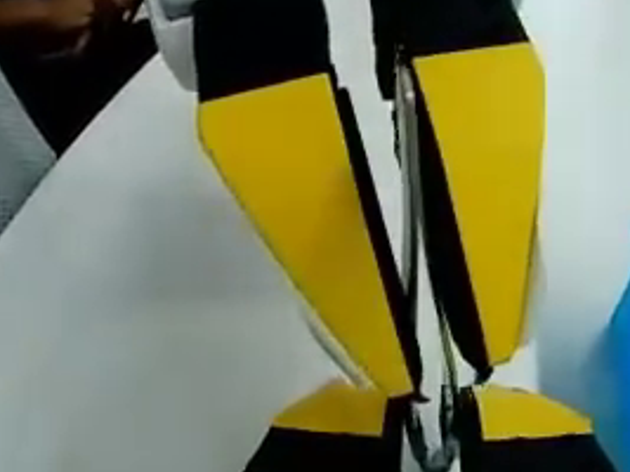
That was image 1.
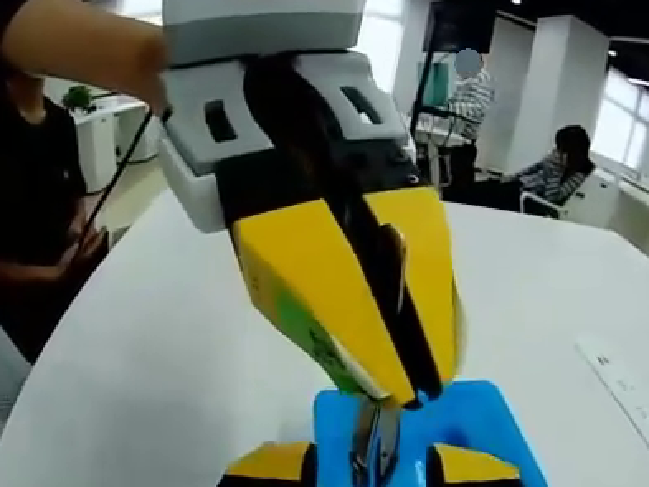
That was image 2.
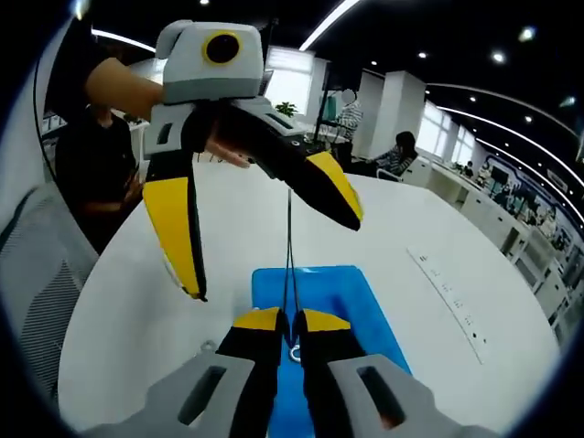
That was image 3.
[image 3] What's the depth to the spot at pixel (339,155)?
228.4 centimeters.

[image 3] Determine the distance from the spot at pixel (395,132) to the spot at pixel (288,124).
421.1 centimeters.

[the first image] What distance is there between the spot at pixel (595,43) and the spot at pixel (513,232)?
33.4 centimeters.

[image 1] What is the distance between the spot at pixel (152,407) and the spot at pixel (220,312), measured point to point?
4.4 centimeters.

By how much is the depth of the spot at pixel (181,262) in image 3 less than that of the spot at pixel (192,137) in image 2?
2.5 centimeters.

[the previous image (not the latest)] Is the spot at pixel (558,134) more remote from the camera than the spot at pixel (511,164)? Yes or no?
No.

